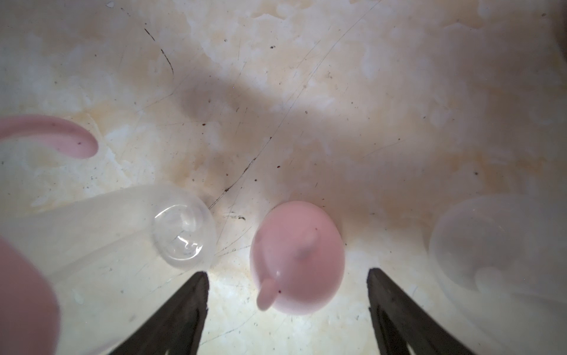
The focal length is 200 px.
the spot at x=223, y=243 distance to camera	168 millimeters
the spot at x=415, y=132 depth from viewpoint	157 millimeters
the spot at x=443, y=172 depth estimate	155 millimeters
